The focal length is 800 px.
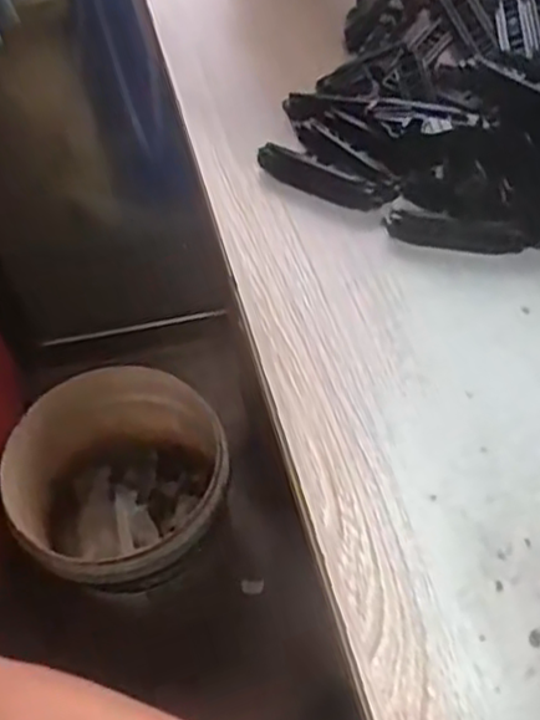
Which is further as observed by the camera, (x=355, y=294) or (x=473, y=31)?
(x=473, y=31)

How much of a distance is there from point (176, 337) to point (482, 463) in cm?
100.4

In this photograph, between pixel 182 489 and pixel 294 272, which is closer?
pixel 294 272

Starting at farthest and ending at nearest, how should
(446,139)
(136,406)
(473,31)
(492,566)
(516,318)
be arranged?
(136,406), (473,31), (446,139), (516,318), (492,566)

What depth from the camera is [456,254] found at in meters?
0.45

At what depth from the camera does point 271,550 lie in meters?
1.10

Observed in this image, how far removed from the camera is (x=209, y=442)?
44.89 inches

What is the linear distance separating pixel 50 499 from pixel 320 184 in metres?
0.79

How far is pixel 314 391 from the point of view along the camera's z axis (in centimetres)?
40.6

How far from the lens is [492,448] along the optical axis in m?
0.38

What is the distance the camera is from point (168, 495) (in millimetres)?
1159

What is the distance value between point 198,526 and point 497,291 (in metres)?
0.59

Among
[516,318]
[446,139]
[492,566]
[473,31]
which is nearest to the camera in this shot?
[492,566]

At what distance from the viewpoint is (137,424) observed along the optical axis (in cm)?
110.3

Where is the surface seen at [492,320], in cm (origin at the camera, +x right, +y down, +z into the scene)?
(11.9, -2.1, 42.1)

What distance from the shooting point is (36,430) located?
108.1 centimetres

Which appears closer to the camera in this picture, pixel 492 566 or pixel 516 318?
pixel 492 566

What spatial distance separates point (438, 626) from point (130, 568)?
2.082 feet

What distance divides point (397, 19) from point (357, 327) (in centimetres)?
26.3

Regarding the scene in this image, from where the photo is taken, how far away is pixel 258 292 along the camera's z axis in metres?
0.45

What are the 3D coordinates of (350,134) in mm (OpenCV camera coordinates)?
(50, -137, 489)

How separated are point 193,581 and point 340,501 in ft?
2.56

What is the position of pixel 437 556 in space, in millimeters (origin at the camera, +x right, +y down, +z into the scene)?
(75, 88, 352)
